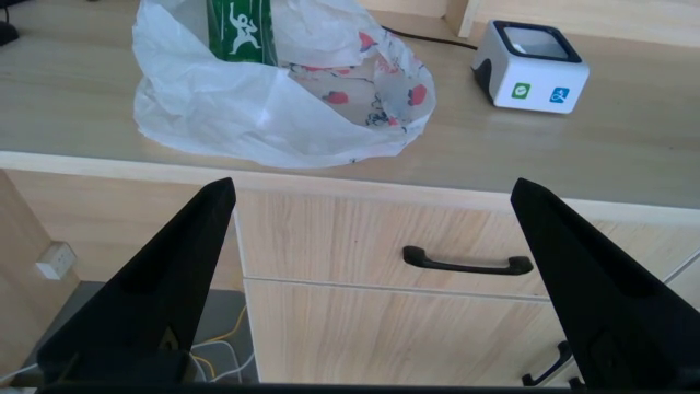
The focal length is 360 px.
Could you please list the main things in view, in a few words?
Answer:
Plastic bag, green item, white box-shaped device, counter, drawers, black handles, cables
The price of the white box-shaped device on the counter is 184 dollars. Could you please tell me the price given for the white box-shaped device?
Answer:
The price given for the device is 184 dollars.
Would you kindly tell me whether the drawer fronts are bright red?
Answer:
No, they are light wood.
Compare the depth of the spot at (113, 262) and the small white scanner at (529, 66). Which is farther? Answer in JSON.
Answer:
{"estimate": "spot at (113, 262)"}
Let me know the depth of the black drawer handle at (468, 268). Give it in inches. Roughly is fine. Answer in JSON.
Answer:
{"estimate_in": 13}
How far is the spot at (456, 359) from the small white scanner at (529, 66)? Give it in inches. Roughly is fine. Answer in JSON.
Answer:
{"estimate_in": 15}
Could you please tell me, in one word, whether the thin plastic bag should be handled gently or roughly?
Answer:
Gently
